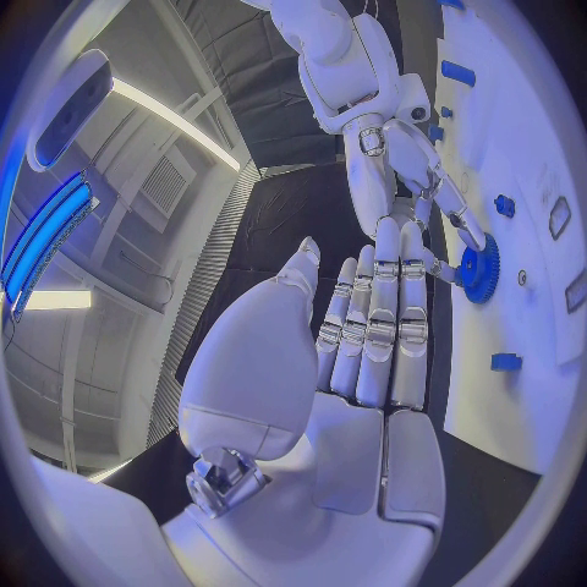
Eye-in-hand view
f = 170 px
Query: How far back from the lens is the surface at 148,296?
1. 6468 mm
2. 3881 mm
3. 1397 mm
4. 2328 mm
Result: 3
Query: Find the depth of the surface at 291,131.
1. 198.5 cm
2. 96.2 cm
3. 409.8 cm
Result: 2
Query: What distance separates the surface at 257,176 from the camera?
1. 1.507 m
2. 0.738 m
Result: 1
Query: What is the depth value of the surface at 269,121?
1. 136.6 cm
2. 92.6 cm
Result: 2
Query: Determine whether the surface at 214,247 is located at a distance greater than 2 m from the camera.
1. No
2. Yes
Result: 1
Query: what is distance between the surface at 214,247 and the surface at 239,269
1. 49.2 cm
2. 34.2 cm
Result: 1
